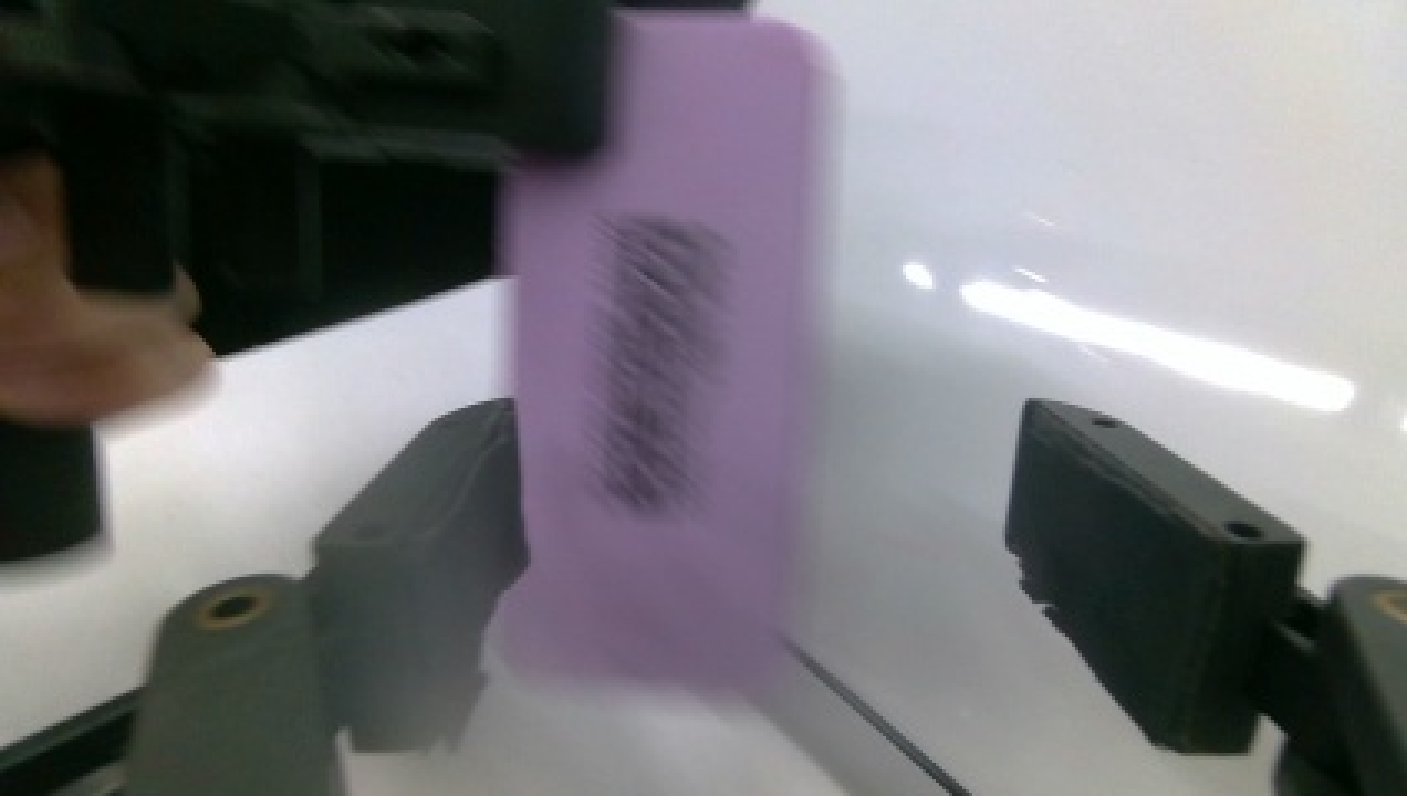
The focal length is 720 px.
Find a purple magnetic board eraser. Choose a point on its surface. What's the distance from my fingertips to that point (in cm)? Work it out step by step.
Where the fingertips would meet: at (759, 439), depth ~ 11.2 cm
Purple magnetic board eraser: at (658, 233), depth ~ 8.7 cm
Ahead = object depth - fingertip depth = 8.7 - 11.2 = -2.5 cm
Right of the fingertips ~ -1.4 cm
Down from the fingertips ~ -2.6 cm
Straight-line distance = sqrt(ahead**2 + right**2 + down**2) = sqrt((-2.5)**2 + (-1.4)**2 + (-2.6)**2) = 3.9 cm
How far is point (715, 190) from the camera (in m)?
0.087
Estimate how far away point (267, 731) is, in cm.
6.1
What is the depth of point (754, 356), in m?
0.086
